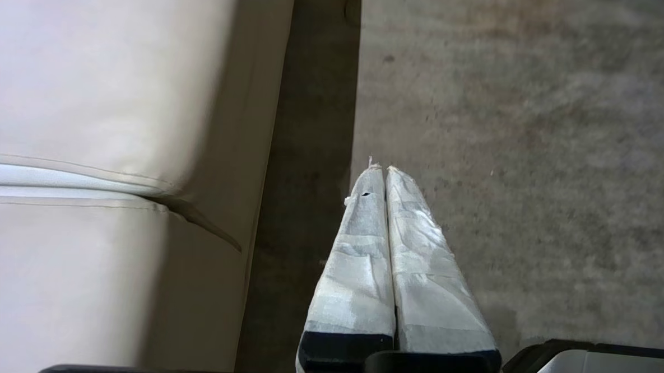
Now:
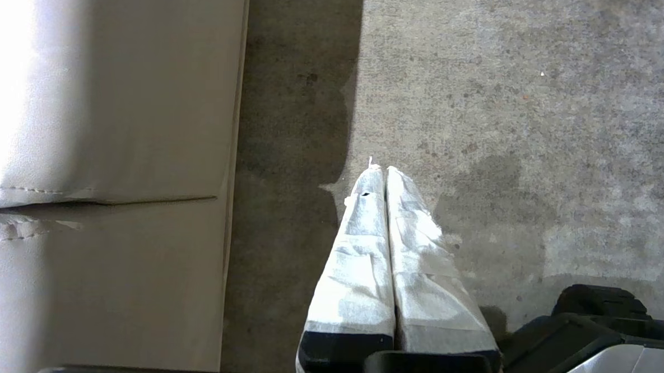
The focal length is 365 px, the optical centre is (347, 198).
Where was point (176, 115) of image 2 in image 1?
[235, 170]
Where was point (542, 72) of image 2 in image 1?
[491, 172]
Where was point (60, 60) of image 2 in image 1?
[199, 119]
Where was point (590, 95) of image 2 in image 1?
[530, 188]
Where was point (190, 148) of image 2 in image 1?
[237, 199]
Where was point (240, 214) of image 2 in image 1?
[250, 286]
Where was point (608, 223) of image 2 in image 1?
[566, 290]
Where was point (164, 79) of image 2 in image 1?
[234, 145]
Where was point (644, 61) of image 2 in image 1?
[564, 164]
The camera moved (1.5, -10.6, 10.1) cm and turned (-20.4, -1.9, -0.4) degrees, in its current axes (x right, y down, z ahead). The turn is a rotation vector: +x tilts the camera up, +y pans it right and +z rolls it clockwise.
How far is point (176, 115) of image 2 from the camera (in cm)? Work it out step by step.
Same point in image 1: (235, 170)
Lens distortion: small
Corrected for the turn = (235, 170) rotated by (20.4, 1.9, 0.4) degrees = (239, 30)
Shift in y = 30 - 115 = -85 px
Pixels from centre = 30 - 198 = -168 px
Depth = (focal length * move down - pixels from centre * move ahead) / shift = (365 * (-10.6) - (-168) * 10.1) / (-85) = (-3869 - (-1696.8)) / (-85) = -2172.2 / (-85) = 25.6 cm
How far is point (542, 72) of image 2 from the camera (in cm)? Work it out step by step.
Same point in image 1: (491, 172)
Lens distortion: small
Corrected for the turn = (491, 172) rotated by (20.4, 1.9, 0.4) degrees = (521, 32)
Shift in y = 32 - 72 = -40 px
Pixels from centre = 32 - 198 = -166 px
Depth = (focal length * move down - pixels from centre * move ahead) / shift = (365 * (-10.6) - (-166) * 10.1) / (-40) = (-3869 - (-1676.6)) / (-40) = -2192.4 / (-40) = 54.8 cm
